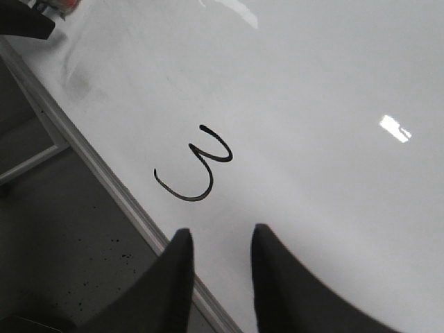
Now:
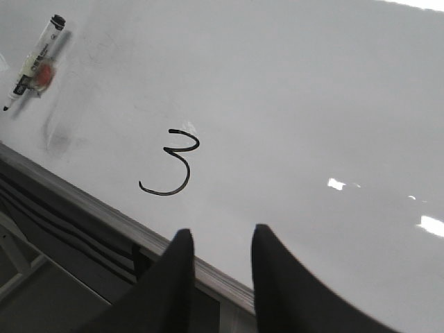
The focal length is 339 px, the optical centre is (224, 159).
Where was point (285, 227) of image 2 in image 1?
hidden
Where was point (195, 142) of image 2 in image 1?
[228, 154]
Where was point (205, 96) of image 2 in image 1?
[256, 102]
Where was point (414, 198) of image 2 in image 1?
out of view
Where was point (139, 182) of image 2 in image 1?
[155, 170]
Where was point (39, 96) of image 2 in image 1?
[62, 17]
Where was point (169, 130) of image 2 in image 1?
[201, 126]
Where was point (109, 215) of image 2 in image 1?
[117, 190]
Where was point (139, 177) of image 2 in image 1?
[155, 164]
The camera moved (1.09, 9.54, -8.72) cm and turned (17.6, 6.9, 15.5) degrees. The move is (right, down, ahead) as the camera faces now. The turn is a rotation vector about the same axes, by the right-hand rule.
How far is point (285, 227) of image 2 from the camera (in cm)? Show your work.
Match in image 1: hidden, so can't triangulate
Depth ≈ 29.8 cm
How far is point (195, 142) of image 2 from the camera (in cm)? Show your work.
Match in image 1: (228, 154)
Lens distortion: small
Corrected for the turn = (228, 154) rotated by (-17.6, -6.9, -15.5) degrees = (200, 265)
Shift in y = 265 − 142 = 123 px
Pixels from centre = 265 − 159 = 106 px
Depth = (focal length × move down − pixels from centre × move ahead) ÷ shift = (339 × 9.54 − 106 × (-8.72)) ÷ 123 = (3234.06 − (-924.32)) ÷ 123 = 4158.38 ÷ 123 = 33.8 cm
